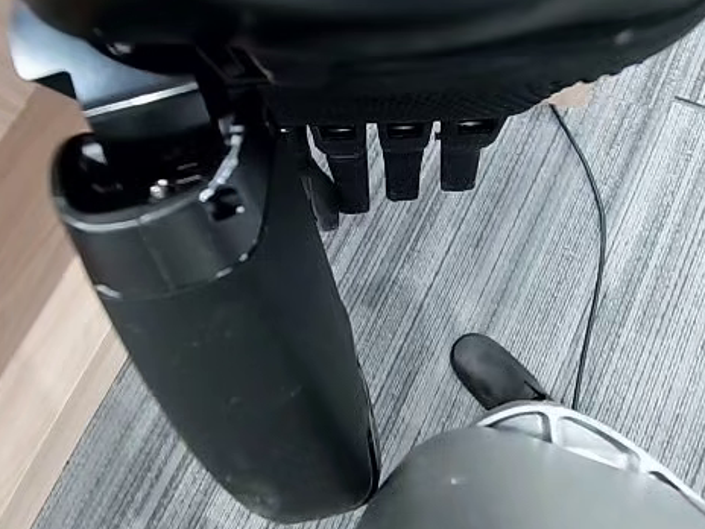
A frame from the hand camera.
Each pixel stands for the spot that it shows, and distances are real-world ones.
distance from the spot at (426, 215) to the spot at (259, 166) is roughly 501 mm
The scene depth at the spot at (53, 351) is 429 mm.
Measured from the camera, the spot at (178, 143) is 61 mm away.
